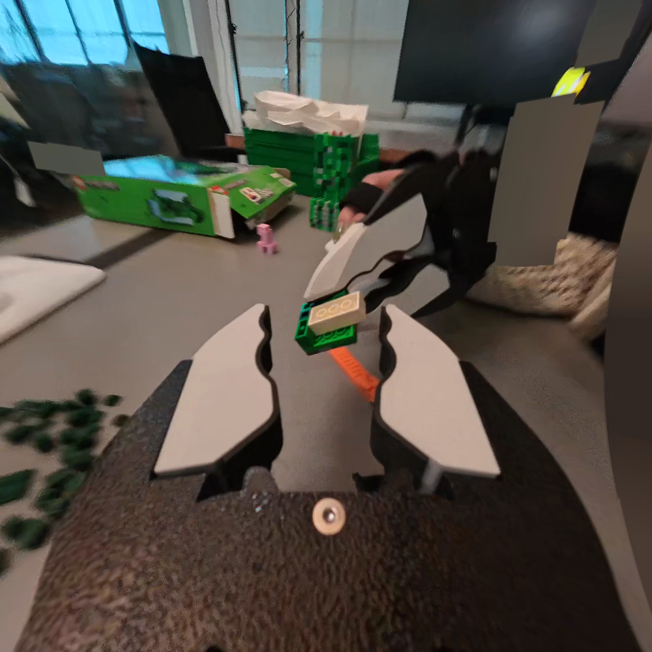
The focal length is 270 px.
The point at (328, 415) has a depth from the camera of 0.203 meters.
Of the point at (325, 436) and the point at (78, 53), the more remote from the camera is the point at (78, 53).
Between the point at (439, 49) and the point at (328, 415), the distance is 3.013 meters.
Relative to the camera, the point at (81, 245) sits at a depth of 0.406 meters.
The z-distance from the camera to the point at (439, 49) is 2.092 meters.
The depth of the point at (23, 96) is 2.379 meters.
